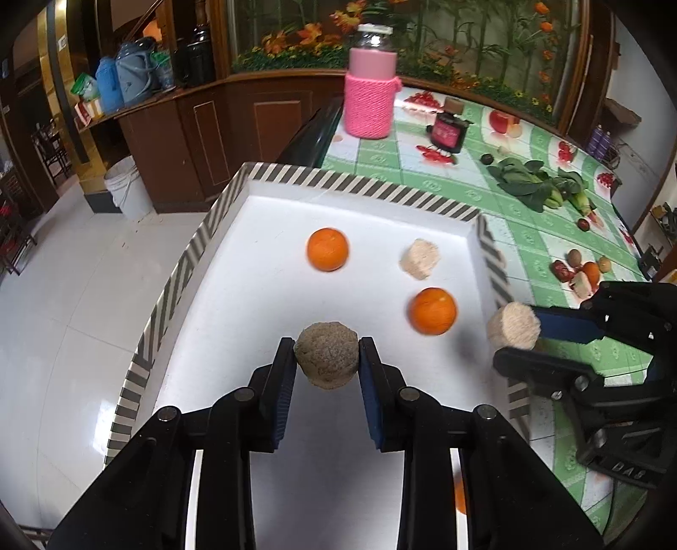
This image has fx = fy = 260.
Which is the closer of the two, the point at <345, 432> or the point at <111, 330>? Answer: The point at <345, 432>
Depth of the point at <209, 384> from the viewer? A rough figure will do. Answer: Roughly 14 cm
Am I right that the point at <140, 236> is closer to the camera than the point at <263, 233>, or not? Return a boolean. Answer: False
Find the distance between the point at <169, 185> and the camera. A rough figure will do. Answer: Roughly 123 cm
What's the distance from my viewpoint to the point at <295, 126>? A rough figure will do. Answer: Roughly 111 cm
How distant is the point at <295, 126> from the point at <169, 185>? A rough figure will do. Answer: Roughly 78 cm
